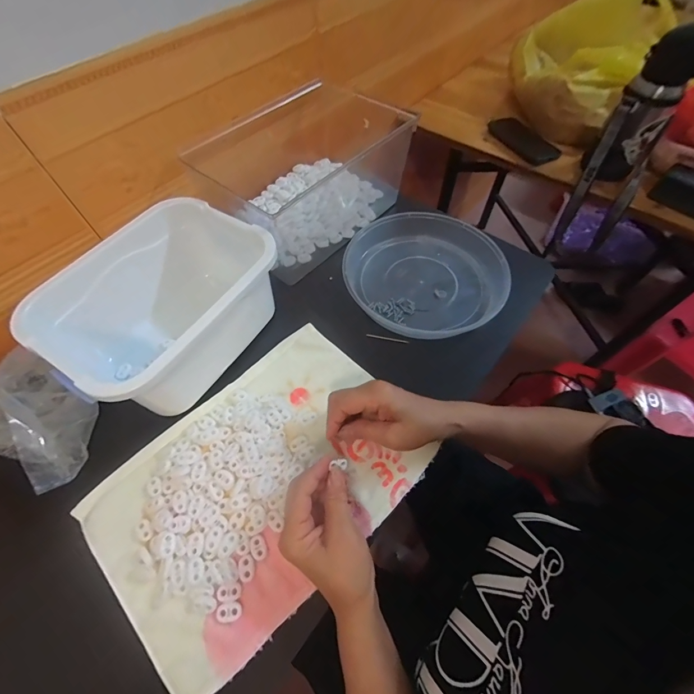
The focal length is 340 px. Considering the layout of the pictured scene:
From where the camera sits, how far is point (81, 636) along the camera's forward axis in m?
0.380

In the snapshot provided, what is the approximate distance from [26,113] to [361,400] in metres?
0.452

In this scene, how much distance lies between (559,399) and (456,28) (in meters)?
0.981

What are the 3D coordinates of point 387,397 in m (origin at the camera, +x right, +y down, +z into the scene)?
(0.039, 0.049, 0.329)

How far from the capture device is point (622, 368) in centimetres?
112.2

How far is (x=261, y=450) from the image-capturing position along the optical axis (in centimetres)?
37.9

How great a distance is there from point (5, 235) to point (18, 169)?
0.250ft

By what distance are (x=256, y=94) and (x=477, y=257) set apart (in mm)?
443

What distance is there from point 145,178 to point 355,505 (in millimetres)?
505

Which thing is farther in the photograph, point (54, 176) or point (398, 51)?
point (398, 51)

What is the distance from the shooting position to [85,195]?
42.5 cm

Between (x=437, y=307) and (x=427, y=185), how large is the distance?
0.846 metres

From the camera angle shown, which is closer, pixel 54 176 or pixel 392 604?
pixel 54 176

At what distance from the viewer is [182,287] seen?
51.0 centimetres

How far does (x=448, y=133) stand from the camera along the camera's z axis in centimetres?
84.9

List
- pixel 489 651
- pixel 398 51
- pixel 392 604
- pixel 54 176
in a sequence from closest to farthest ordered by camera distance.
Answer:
pixel 489 651 < pixel 54 176 < pixel 392 604 < pixel 398 51

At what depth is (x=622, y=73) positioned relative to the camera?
673 millimetres

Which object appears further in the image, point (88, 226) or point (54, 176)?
point (88, 226)

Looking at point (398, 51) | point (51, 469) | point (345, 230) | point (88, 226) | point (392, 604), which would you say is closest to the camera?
point (51, 469)

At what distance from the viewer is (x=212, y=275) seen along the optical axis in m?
0.522

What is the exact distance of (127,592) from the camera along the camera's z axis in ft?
1.072

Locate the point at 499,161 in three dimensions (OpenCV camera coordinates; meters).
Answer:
(0.343, -0.416, 0.764)

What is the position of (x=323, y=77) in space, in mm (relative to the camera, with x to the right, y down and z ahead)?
(-40, -468, 591)
